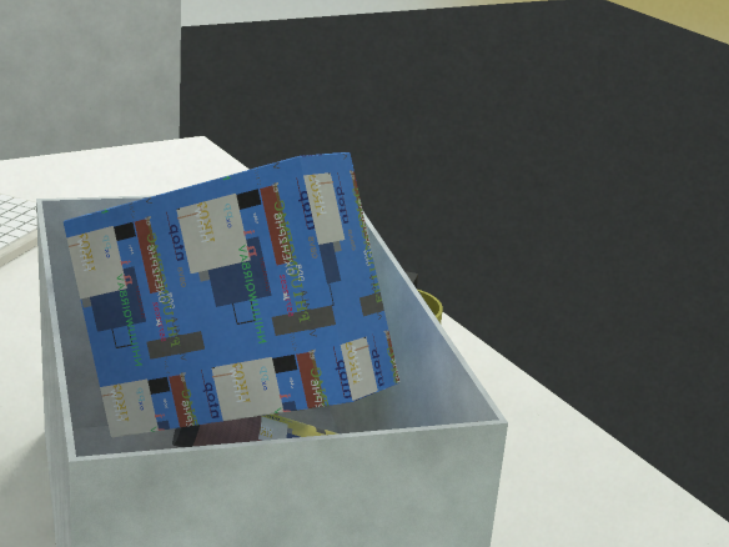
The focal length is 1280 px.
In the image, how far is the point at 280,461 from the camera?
741 millimetres

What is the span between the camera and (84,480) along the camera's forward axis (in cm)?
71.1

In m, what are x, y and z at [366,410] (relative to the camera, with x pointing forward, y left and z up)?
(1.065, -0.002, -0.114)

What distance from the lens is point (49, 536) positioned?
3.259 feet

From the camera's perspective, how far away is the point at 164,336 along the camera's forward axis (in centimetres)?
87.9

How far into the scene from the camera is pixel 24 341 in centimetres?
126.6

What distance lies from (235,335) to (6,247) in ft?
2.165

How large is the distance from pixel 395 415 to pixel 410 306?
0.325 feet

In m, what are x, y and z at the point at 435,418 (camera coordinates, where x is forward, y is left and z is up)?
(0.895, -0.050, -0.102)

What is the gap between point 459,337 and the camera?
134.3cm

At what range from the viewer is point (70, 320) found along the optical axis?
3.546ft

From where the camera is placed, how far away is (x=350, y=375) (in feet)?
2.651

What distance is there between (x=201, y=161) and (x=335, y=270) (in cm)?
97.1

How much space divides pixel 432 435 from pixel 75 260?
307mm

